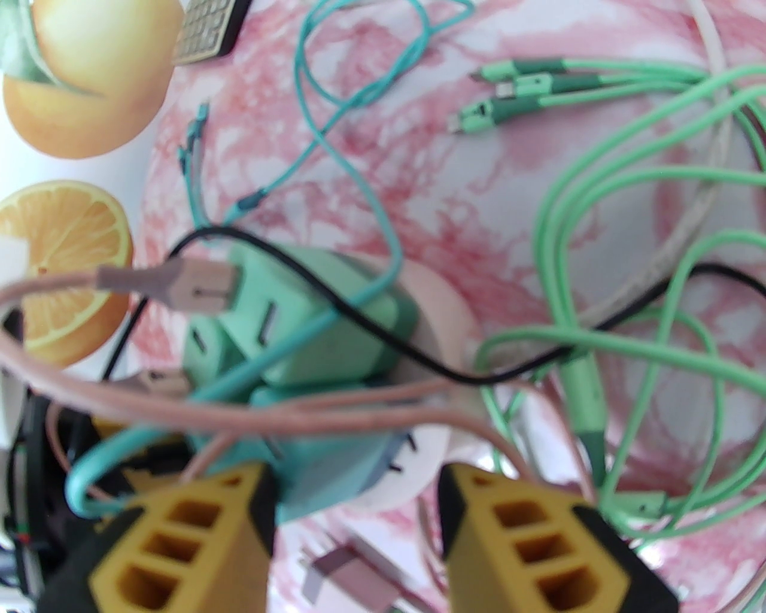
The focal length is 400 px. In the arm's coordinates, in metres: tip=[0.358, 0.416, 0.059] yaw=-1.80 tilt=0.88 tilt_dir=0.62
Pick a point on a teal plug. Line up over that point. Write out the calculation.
Teal plug: pixel (275, 303)
Spot straight below the gripper: (430, 458)
Error right in the image ≈ -0.018 m
Error up in the image ≈ 0.046 m
Image right, in the arm's axes = (cos(yaw), sin(yaw)) = (cos(-1.80), sin(-1.80)) = (-0.227, -0.974)
Image up, in the arm's axes = (-sin(yaw), cos(yaw)) = (0.974, -0.227)
Move = error right · image right + error up · image up = -0.018 · (-0.227, -0.974) + 0.046 · (0.974, -0.227) = (0.049, 0.007) m
New position = tip + move = (0.358, 0.416) + (0.049, 0.007) = (0.407, 0.423) m
Distance to move = √(0.049² + 0.007²) = 0.049 m
Lined up to begin with (within 0.02 m)? 0.049 ≥ 0.02, so no
